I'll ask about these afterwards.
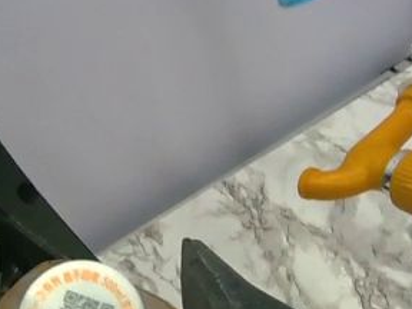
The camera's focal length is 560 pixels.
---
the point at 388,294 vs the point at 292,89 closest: point at 388,294
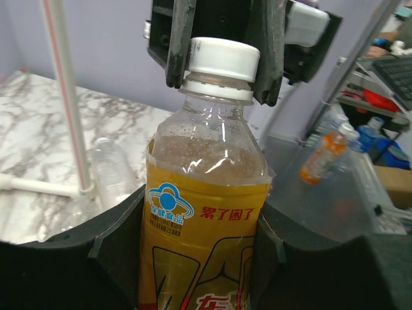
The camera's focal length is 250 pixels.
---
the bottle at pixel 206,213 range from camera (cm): 9
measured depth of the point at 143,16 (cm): 75
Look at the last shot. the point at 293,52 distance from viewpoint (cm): 46
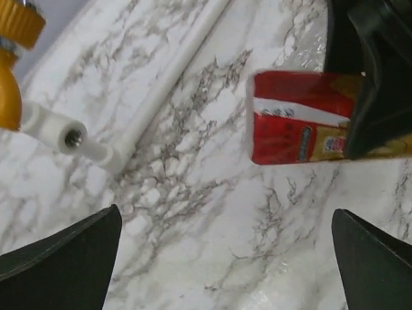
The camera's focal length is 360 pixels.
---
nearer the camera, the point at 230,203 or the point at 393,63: point at 393,63
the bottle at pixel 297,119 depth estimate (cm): 24
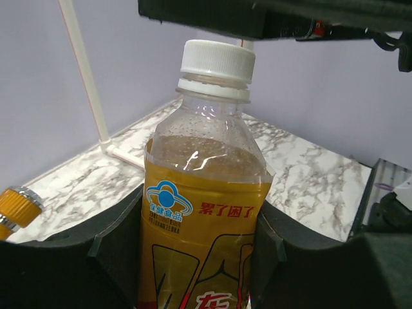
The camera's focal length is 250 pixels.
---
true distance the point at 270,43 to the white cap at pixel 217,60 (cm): 82
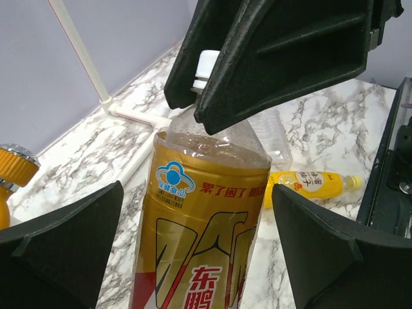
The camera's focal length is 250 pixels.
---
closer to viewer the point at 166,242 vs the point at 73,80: point at 166,242
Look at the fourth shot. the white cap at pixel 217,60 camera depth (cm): 9
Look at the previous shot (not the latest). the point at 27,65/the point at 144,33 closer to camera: point at 27,65
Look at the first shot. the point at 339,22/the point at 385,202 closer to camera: point at 385,202
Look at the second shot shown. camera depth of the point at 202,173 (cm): 9
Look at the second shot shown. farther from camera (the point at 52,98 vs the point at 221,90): point at 52,98
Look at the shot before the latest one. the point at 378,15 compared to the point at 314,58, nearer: point at 378,15
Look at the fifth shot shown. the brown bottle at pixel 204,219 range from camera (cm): 10
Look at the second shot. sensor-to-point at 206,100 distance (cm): 10
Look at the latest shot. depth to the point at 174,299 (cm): 11
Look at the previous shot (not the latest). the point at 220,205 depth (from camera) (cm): 9
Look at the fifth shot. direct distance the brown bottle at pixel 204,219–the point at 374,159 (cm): 60
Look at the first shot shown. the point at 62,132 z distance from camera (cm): 65
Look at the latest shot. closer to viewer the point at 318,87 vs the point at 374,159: point at 318,87
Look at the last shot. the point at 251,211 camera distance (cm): 11
